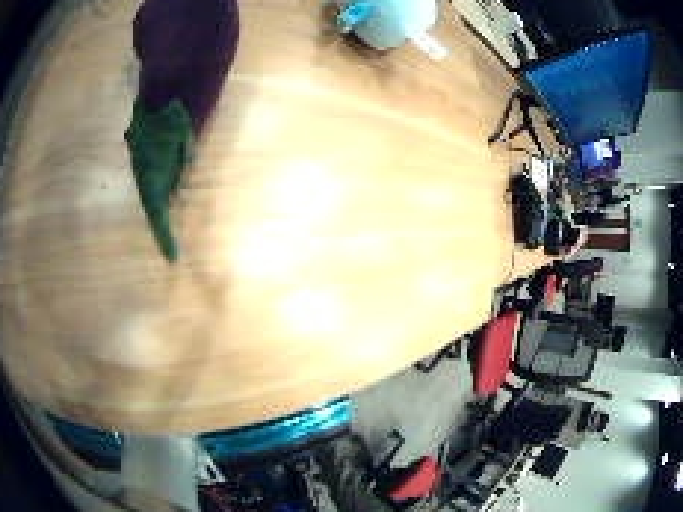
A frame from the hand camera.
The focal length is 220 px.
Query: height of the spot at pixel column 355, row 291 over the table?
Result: 0.0 centimetres
